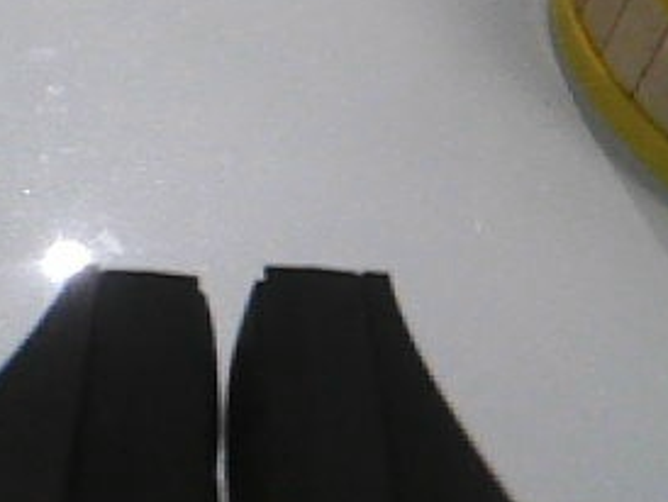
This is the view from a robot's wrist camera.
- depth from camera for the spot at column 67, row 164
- The spot at column 67, row 164 sits about 353 mm away.
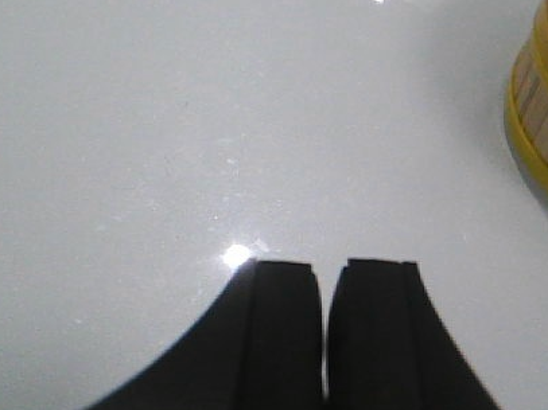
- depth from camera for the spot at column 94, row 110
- The spot at column 94, row 110 sits about 400 mm away.
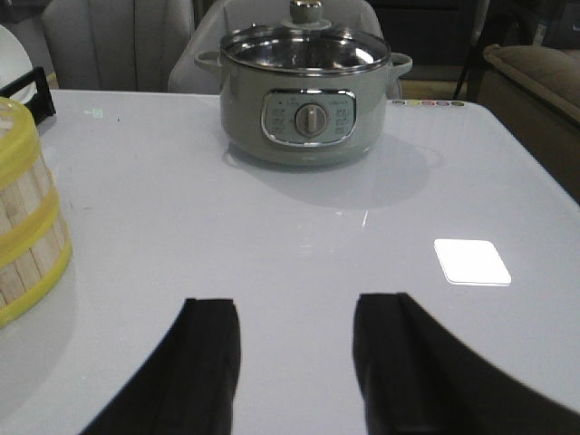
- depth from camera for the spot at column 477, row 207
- The spot at column 477, row 207 sits about 558 mm away.
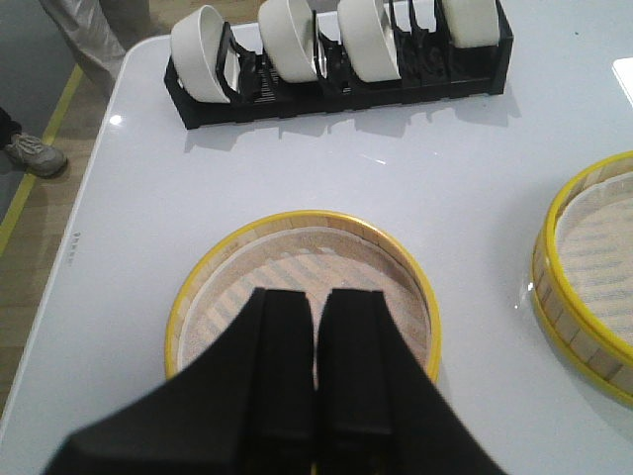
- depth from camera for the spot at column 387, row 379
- The spot at column 387, row 379 sits about 83 mm away.
